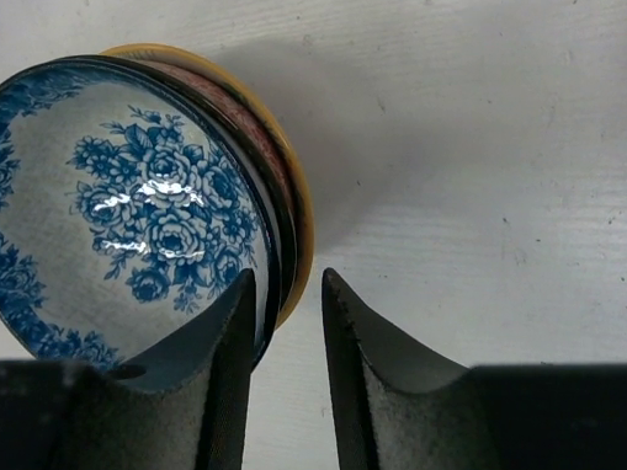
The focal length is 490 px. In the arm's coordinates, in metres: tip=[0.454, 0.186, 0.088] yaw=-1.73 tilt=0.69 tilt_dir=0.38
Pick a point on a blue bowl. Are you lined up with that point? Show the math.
Blue bowl: at (125, 217)
Going straight down, the gripper lands at: (289, 268)
Error right in the image ≈ -0.082 m
Error up in the image ≈ 0.001 m
Image right, in the arm's axes = (cos(yaw), sin(yaw)) = (cos(-1.73), sin(-1.73)) = (-0.159, -0.987)
Image up, in the arm's axes = (-sin(yaw), cos(yaw)) = (0.987, -0.159)
Move = error right · image right + error up · image up = -0.082 · (-0.159, -0.987) + 0.001 · (0.987, -0.159) = (0.014, 0.081) m
Target = tip + move = (0.454, 0.186) + (0.014, 0.081) = (0.468, 0.267) m
Length of the move = √(0.014² + 0.081²) = 0.082 m
Lined up (within 0.02 m)? 0.082 ≥ 0.02, so no
